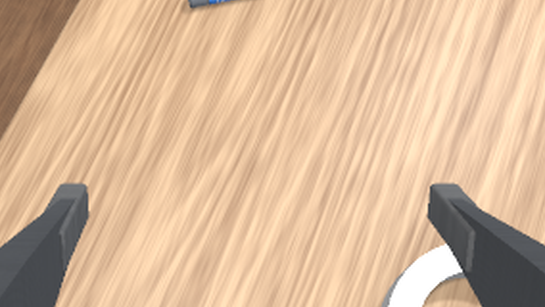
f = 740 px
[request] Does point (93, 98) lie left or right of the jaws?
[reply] left
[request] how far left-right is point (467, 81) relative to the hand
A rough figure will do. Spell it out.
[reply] one hundred fifty-nine millimetres right
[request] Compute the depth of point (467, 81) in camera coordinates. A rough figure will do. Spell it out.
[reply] four hundred ninety-six millimetres
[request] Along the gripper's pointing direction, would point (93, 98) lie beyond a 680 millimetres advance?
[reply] no
